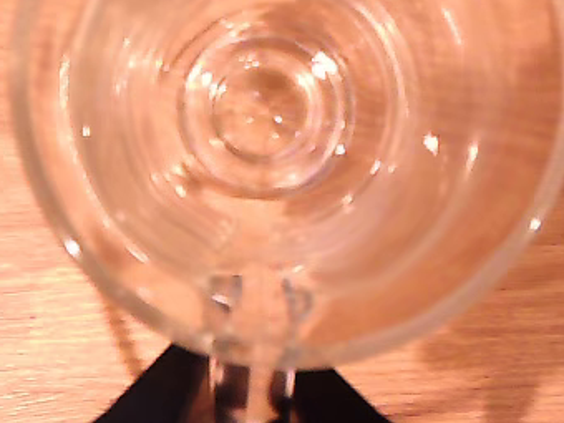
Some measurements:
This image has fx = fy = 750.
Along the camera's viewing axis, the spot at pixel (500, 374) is 20 cm out.
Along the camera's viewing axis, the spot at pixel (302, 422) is 10 cm out.
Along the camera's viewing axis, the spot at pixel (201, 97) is 20 cm out.
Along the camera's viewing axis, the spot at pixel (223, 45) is 20 cm out.
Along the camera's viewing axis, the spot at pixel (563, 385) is 20 cm out.
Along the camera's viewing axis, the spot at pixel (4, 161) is 20 cm out.
